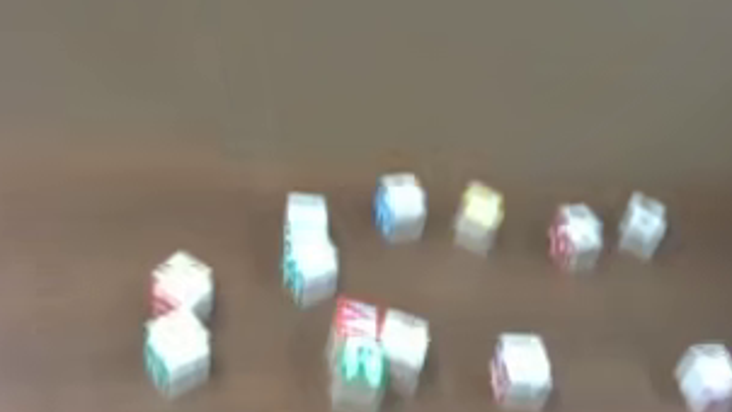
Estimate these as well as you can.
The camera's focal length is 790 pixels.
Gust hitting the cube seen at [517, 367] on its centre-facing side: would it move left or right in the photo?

right

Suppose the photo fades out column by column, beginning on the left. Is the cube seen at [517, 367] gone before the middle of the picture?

no

